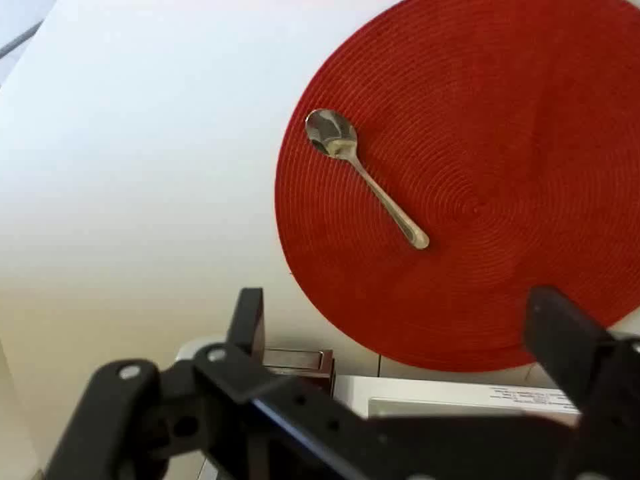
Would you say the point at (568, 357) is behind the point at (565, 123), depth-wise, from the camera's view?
no

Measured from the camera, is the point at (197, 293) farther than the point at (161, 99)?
yes

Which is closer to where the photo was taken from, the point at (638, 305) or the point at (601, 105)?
the point at (601, 105)

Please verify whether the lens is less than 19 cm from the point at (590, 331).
yes

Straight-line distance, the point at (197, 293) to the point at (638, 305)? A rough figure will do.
43 cm

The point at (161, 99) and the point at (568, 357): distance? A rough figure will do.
40 cm

